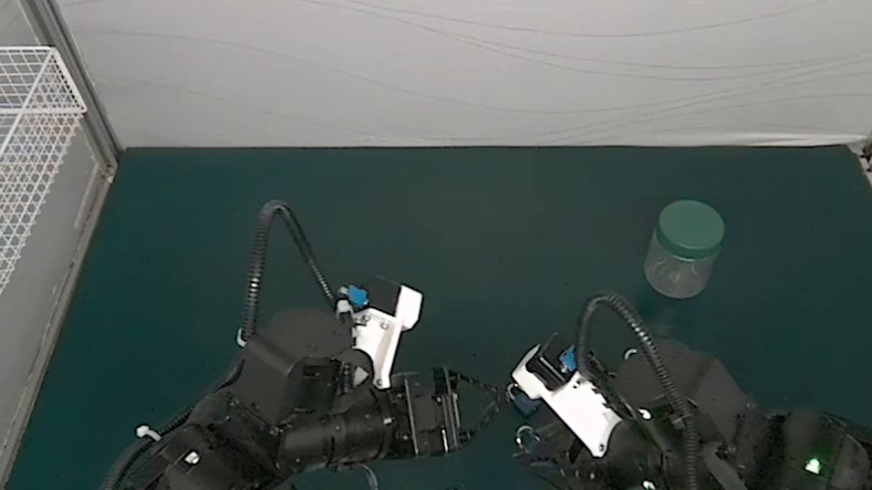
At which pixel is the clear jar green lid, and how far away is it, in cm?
(678, 260), 102.7 cm
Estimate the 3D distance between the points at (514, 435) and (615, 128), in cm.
67.5
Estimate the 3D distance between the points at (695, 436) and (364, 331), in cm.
27.5
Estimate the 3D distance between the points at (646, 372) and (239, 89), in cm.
81.9
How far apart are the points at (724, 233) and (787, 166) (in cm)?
31.6
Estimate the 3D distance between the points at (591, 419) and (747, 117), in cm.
75.6
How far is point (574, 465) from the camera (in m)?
0.62
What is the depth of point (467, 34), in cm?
111.5
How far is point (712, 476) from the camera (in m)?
0.53
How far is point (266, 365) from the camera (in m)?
0.54
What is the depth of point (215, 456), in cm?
53.6
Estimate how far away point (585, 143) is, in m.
1.26
